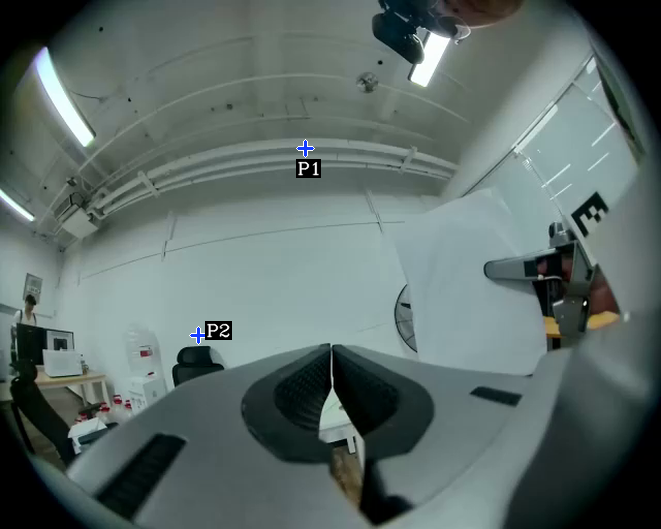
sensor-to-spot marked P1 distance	1.36 m
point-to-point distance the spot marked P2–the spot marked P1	2.11 m
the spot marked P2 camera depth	1.14 m
